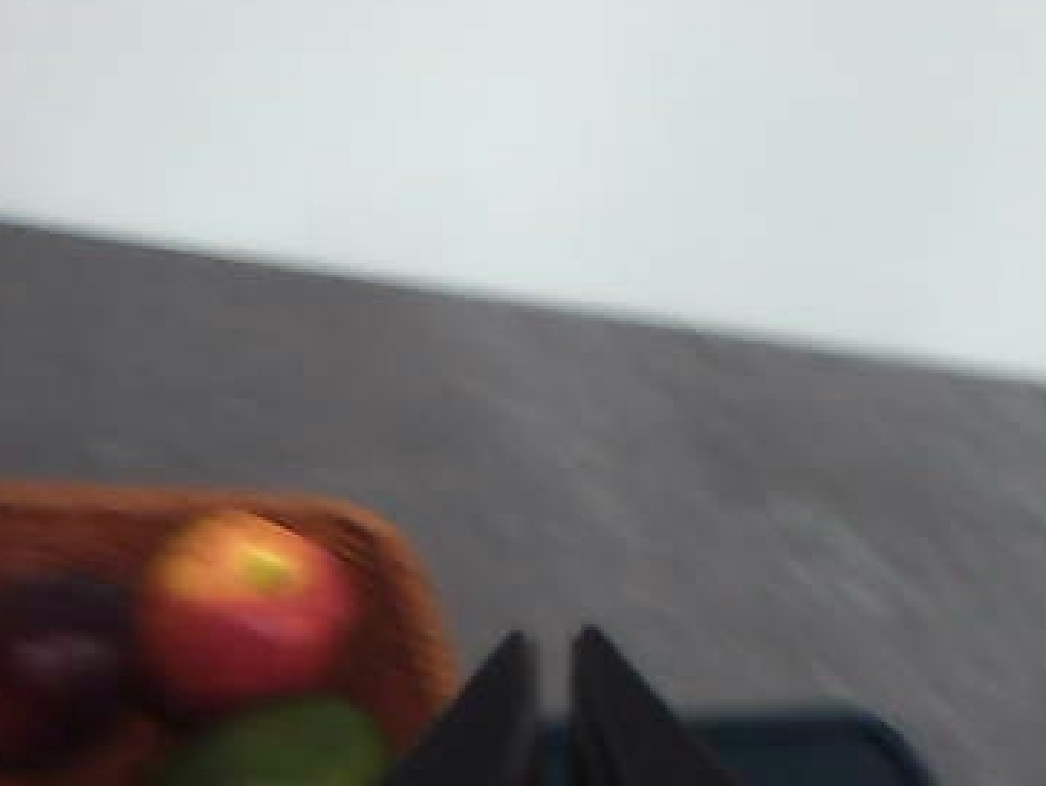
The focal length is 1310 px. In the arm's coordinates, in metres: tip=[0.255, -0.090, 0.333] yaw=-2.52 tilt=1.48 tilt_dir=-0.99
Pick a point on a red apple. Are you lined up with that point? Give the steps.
Red apple: pixel (249, 605)
Spot straight below the gripper: below the picture
Error right in the picture ≈ -0.033 m
Error up in the picture ≈ 0.263 m
Picture right, in the arm's axes = (cos(yaw), sin(yaw)) = (cos(-2.52), sin(-2.52)) = (-0.813, -0.582)
Picture up, in the arm's axes = (-sin(yaw), cos(yaw)) = (0.582, -0.813)
Move = error right × picture right + error up × picture up = -0.033 × (-0.813, -0.582) + 0.263 × (0.582, -0.813) = (0.180, -0.195) m
New position = tip + move = (0.255, -0.090) + (0.180, -0.195) = (0.435, -0.285) m
Distance to move = √(0.180² + (-0.195)²) = 0.265 m
Lined up (within 0.02 m)? 0.265 ≥ 0.02, so no
